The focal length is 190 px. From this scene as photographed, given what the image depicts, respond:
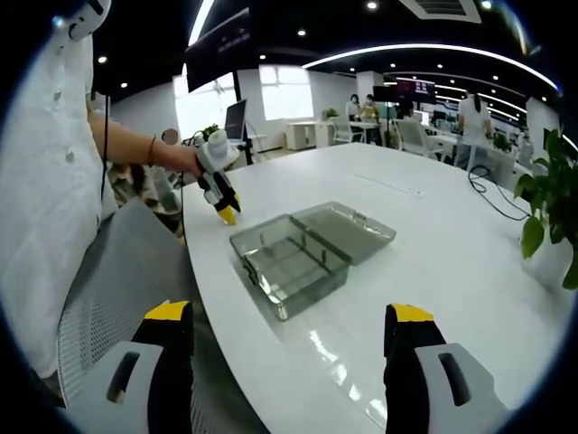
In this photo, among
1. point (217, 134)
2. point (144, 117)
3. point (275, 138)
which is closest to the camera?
point (217, 134)

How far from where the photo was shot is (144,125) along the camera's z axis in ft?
10.69

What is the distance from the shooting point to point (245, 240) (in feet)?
1.05

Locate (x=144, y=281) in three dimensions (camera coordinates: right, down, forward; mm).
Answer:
(-203, 85, 201)

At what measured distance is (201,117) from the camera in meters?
3.90

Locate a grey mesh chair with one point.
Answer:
[118, 272]

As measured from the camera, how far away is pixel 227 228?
16.64 inches

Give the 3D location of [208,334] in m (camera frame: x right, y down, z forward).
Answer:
(-0.110, 0.152, 0.207)

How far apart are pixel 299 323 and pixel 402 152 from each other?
1.15 metres

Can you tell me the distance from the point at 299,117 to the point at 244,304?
5.76 m

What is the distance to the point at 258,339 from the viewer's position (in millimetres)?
195

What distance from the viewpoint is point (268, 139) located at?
16.199 feet

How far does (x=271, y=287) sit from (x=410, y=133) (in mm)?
2176

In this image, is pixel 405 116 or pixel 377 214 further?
pixel 405 116

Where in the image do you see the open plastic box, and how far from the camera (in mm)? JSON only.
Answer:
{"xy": [293, 262], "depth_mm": 306}

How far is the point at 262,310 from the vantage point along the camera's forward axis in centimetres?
23.3

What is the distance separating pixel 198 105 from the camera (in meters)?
3.74

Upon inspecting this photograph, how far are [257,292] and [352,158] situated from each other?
0.80m

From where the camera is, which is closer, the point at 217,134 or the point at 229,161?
the point at 217,134
